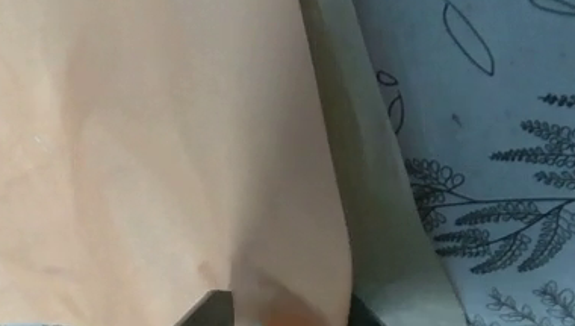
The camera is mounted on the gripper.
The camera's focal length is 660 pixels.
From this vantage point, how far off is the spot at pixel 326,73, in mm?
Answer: 116 mm
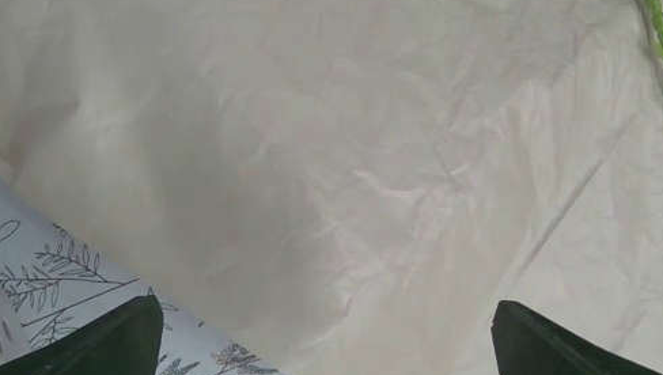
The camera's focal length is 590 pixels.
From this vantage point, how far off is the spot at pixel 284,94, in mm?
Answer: 231 mm
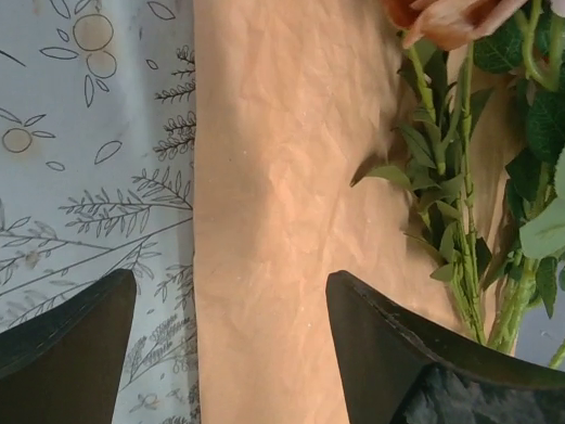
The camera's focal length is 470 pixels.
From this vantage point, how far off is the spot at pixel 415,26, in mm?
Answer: 157 mm
